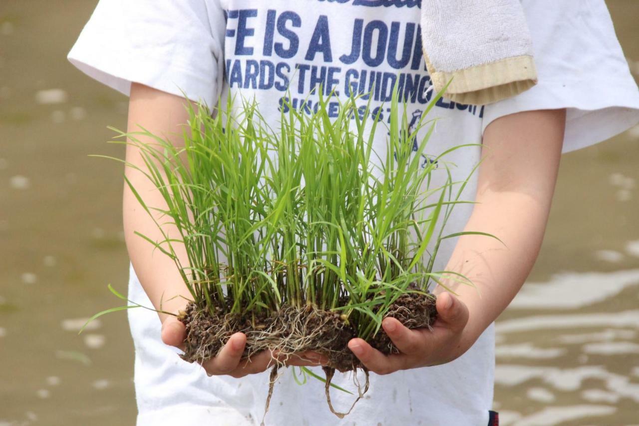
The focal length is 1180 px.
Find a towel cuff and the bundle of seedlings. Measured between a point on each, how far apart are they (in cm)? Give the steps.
Towel cuff: at (486, 80), depth ≈ 100.0 cm
Bundle of seedlings: at (299, 226), depth ≈ 90.2 cm
Offset in the image plane ≈ 19.9 cm
Depth offset = 100.0 - 90.2 = 9.8 cm
Total distance = √(offset in the image plane² + depth offset²) = √(19.9² + 9.8²) = 22.2 cm
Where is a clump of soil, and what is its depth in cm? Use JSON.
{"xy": [298, 334], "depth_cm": 86.3}
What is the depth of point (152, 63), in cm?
105.8
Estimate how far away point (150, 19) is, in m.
1.07
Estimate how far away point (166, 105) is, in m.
1.05
